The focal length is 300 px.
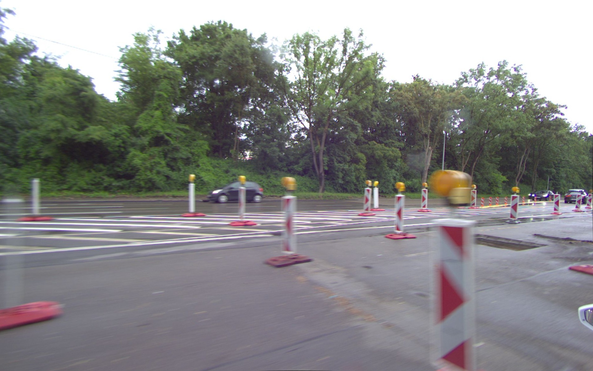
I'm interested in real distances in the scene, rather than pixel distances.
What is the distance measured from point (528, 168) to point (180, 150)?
64182mm

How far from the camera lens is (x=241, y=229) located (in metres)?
10.2

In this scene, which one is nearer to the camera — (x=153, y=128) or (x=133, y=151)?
(x=133, y=151)

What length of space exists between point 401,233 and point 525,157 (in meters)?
57.4

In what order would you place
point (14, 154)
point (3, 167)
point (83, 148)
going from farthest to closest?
point (83, 148) → point (14, 154) → point (3, 167)

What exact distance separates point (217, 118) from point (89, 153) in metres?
11.8

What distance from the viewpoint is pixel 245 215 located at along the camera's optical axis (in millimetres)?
12367

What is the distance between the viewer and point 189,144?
26.7 meters

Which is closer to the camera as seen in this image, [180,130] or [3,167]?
[3,167]

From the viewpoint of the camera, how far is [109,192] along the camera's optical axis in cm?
2031

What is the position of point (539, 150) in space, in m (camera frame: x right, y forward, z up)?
(41.97, 53.10, 6.23)

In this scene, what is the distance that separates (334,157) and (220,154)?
36.9 ft

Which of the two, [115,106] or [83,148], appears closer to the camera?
[83,148]

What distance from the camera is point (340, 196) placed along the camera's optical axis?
28.7 m

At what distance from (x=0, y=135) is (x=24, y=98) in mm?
5605

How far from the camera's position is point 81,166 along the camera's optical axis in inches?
832

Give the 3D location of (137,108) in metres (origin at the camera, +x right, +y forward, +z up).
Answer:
(-12.49, 23.58, 5.88)

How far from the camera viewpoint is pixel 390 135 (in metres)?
36.9

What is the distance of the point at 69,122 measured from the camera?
1907cm

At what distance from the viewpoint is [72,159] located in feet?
70.3

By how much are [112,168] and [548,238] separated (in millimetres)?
23895

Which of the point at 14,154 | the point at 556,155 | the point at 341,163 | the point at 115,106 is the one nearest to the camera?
the point at 14,154

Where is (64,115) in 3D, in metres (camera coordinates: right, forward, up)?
(-14.49, 18.78, 4.26)
